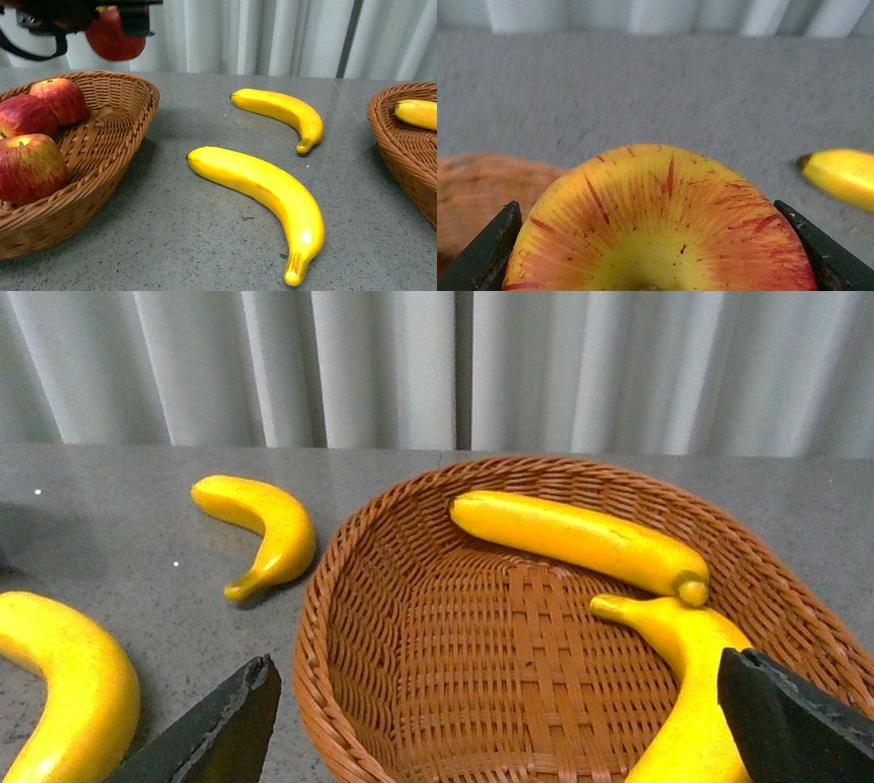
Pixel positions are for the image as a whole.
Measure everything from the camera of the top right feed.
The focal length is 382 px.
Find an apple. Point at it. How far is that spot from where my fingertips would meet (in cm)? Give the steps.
Where the fingertips would meet: pixel (637, 208), depth: about 10.2 cm
Apple: pixel (657, 261), depth: about 7.2 cm
Ahead = object depth - fingertip depth = 7.2 - 10.2 = -3.0 cm
Right of the fingertips: about 0.1 cm
Down from the fingertips: about 0.4 cm
Distance = sqrt(ahead^2 + right^2 + down^2) = sqrt((-3.0)^2 + 0.1^2 + 0.4^2) = 3.0 cm
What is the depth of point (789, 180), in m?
0.287
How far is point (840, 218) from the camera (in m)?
0.270
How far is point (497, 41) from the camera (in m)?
0.365
